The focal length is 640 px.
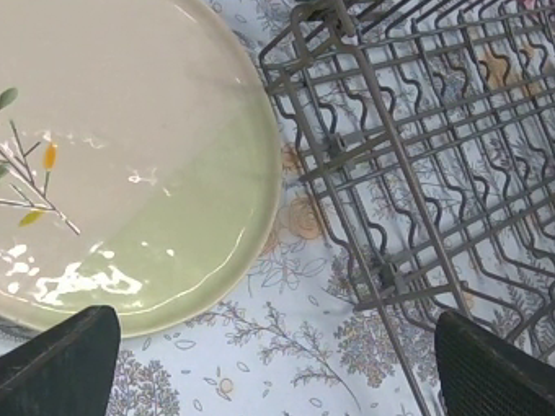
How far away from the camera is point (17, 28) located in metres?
0.320

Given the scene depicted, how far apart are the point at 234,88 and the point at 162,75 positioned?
0.044 m

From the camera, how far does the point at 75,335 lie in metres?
0.121

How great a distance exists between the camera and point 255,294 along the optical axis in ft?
1.183

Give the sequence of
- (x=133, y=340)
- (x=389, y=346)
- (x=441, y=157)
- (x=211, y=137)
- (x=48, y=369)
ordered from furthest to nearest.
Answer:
(x=441, y=157) > (x=389, y=346) > (x=211, y=137) > (x=133, y=340) > (x=48, y=369)

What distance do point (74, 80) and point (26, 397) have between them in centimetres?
25.9

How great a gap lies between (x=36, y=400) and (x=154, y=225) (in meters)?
0.234

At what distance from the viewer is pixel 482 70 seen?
1.724 ft

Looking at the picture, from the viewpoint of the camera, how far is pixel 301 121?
362 mm

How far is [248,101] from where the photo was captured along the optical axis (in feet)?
1.253

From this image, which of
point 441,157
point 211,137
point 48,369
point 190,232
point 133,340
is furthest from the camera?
point 441,157

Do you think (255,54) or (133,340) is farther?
(255,54)

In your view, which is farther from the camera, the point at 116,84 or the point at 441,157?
the point at 441,157

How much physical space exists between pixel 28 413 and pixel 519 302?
44.4cm

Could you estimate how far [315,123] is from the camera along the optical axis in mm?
415

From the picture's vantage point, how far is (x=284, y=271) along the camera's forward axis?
375 millimetres

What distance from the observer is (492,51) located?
535 millimetres

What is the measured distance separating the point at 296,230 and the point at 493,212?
17.3cm

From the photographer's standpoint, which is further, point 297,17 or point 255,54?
point 255,54

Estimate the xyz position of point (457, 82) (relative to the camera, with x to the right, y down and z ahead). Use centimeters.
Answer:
(14.1, -9.8, 50.5)

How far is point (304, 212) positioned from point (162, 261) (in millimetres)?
103

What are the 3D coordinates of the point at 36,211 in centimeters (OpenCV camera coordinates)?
(-11.3, 0.2, 30.1)

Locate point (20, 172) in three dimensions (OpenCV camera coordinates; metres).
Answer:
(-0.121, -0.017, 0.302)
